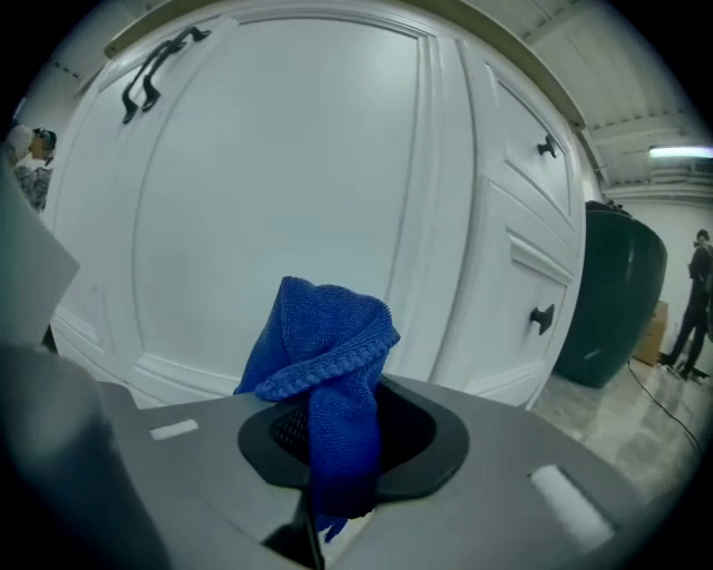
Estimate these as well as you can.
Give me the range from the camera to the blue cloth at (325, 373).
Approximately 0.072 m.
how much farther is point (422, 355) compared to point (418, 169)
Approximately 0.024 m.
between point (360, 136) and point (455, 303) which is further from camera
Point (455, 303).
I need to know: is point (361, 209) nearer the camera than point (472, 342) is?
Yes.
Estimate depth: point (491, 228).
Approximately 0.099 m.
